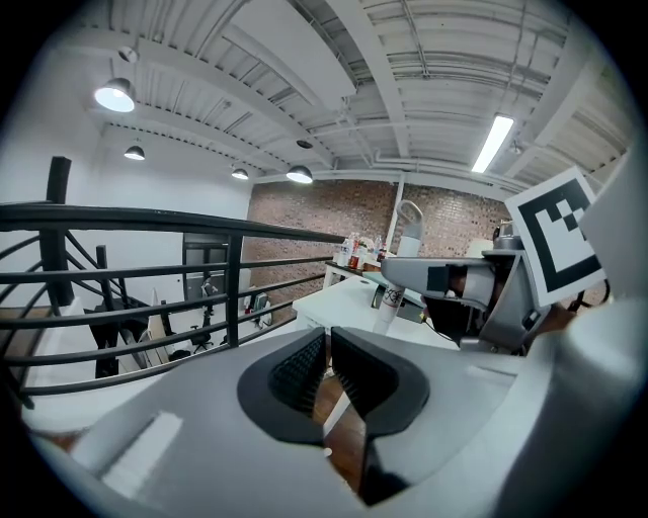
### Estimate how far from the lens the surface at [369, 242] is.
About 1.66 m

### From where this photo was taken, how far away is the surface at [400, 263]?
About 0.14 m

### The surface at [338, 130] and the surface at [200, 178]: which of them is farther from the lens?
The surface at [200, 178]

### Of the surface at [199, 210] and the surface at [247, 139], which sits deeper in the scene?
The surface at [199, 210]

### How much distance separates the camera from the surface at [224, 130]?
About 2.66 m

